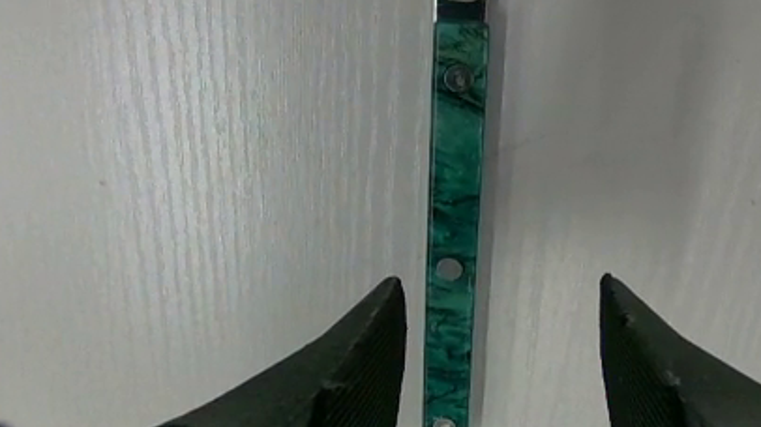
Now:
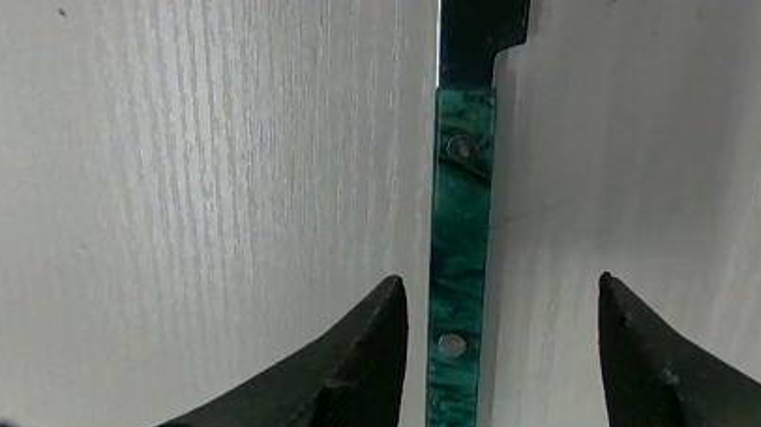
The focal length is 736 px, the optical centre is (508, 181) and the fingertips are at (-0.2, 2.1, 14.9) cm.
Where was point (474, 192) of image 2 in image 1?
[470, 120]
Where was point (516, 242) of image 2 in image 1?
[507, 172]
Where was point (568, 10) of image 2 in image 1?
out of view
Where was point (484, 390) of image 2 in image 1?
[479, 315]
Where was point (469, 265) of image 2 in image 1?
[465, 190]
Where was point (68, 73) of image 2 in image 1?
[91, 15]
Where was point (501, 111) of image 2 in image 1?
[493, 46]
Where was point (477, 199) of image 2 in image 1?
[472, 127]
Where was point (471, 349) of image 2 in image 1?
[467, 273]
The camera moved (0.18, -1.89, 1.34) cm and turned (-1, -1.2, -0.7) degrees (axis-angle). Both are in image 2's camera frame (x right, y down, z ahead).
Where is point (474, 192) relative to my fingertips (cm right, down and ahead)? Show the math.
Match in image 1: (470, 120)
Lens distortion: small
With the camera's turn undone = (470, 120) rotated by (1, 1.2, 0.7) degrees = (486, 107)
Disparity in y = 107 - 192 = -85 px
Pixels from centre = 107 - 181 = -74 px
Depth = (focal length · move down - pixels from centre · move ahead) / disparity = (736 · (-1.89) - (-74) · 1.34) / (-85) = (-1391.04 - (-99.16)) / (-85) = -1291.88 / (-85) = 15.2 cm
Right of the camera = (x - centre x) · depth / focal length = (474 - 508) · 15.2 / 736 = -0.7 cm
Down from the camera = (y - centre y) · depth / focal length = (192 - 181) · 15.2 / 736 = 0.2 cm
Offset = (right, down, depth) - fingertips = (-0.7, 0.2, 15.2) - (-0.2, 2.1, 14.9) = (-0.5, -1.9, 0.3) cm
Is that point where the fingertips would close? no
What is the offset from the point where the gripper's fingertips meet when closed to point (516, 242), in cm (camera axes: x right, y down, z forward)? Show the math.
Match in image 1: (507, 172)
Lens distortion: small
With the camera's turn undone = (507, 172) rotated by (1, 1.2, 0.7) degrees = (523, 159)
Disparity in y = 159 - 242 = -83 px
Pixels from centre = 159 - 181 = -22 px
Depth = (focal length · move down - pixels from centre · move ahead) / disparity = (736 · (-1.89) - (-22) · 1.34) / (-83) = (-1391.04 - (-29.48)) / (-83) = -1361.56 / (-83) = 16.4 cm
Right of the camera = (x - centre x) · depth / focal length = (516 - 508) · 16.4 / 736 = 0.2 cm
Down from the camera = (y - centre y) · depth / focal length = (242 - 181) · 16.4 / 736 = 1.4 cm
Offset = (right, down, depth) - fingertips = (0.2, 1.4, 16.4) - (-0.2, 2.1, 14.9) = (0.4, -0.7, 1.5) cm
Is that point where the fingertips would close? no
